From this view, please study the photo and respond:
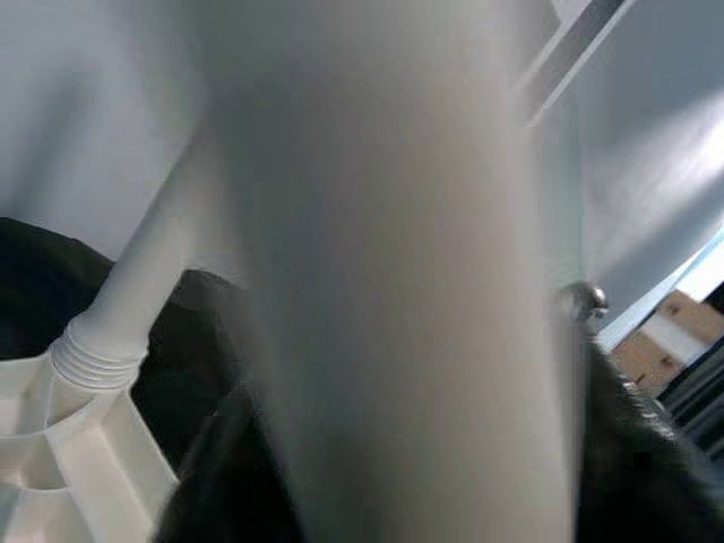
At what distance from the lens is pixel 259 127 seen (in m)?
0.05

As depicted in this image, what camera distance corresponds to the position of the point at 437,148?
48 mm

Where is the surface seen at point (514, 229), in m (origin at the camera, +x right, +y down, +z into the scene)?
(0.016, -0.004, 0.051)

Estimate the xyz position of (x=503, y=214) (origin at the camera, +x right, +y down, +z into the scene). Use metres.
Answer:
(0.015, -0.006, 0.050)

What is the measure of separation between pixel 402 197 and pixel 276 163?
0.01m

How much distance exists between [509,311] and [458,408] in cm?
1.4

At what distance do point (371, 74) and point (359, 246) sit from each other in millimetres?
17

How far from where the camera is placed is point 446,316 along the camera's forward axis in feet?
0.17

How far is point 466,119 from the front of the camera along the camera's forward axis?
46 mm

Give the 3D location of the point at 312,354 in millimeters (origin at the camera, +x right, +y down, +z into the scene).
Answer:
(-7, 10, 57)

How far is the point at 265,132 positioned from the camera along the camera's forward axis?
0.158 ft

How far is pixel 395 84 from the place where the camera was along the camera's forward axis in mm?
44

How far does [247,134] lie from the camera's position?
0.05 metres

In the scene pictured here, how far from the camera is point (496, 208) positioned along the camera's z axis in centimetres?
5.0

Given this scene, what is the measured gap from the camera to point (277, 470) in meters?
0.07

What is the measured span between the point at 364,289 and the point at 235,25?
4.3 centimetres
